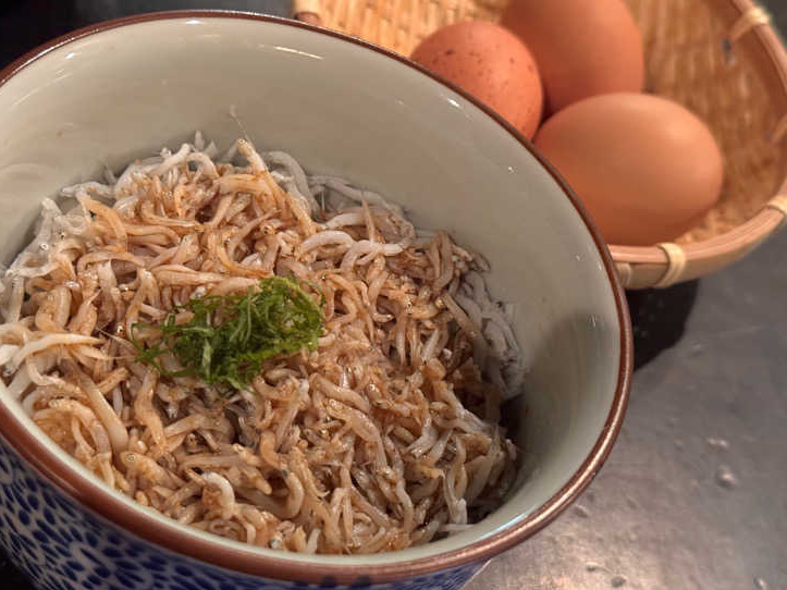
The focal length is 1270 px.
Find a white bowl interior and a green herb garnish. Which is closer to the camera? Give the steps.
White bowl interior: at (323, 136), depth ~ 28.0 cm
Green herb garnish: at (236, 333), depth ~ 24.0 cm
Compare the depths: 24.0 < 28.0
Answer: green herb garnish
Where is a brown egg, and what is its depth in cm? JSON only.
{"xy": [635, 164], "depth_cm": 31.9}
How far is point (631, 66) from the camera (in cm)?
36.0
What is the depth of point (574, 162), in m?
0.33
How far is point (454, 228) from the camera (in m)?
0.28
